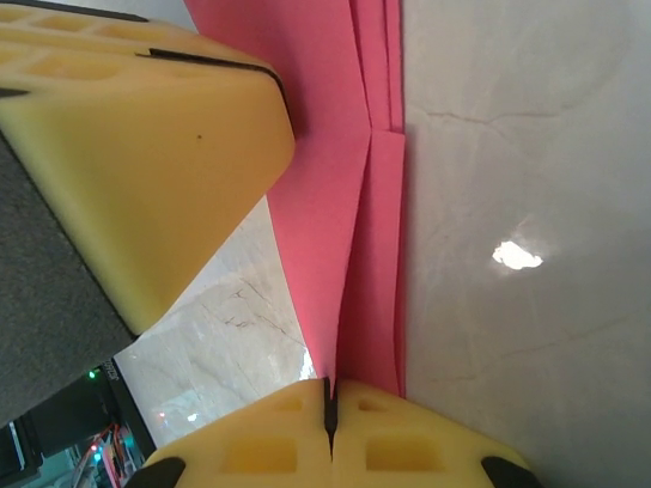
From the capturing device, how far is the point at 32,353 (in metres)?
0.065

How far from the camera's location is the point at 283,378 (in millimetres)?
122

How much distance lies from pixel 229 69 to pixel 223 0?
1.03 inches

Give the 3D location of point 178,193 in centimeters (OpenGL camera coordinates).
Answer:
(-2.0, 0.7, -6.3)

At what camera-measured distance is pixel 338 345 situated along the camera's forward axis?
9.2 centimetres

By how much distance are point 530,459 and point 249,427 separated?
0.131ft

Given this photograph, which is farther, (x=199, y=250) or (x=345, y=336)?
(x=345, y=336)

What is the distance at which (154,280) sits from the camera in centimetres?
6.4

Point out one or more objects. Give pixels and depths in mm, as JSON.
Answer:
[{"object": "paper sheet", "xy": [342, 168], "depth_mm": 76}]

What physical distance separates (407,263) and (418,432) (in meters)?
0.025

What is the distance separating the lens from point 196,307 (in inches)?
6.53

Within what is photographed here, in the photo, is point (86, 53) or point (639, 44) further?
point (86, 53)

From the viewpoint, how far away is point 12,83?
2.10 inches

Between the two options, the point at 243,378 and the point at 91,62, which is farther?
the point at 243,378

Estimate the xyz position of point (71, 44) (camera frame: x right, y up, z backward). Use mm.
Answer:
(-40, 32, -73)

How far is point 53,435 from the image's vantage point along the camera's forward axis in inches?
14.52

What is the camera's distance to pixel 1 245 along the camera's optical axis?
0.180 feet
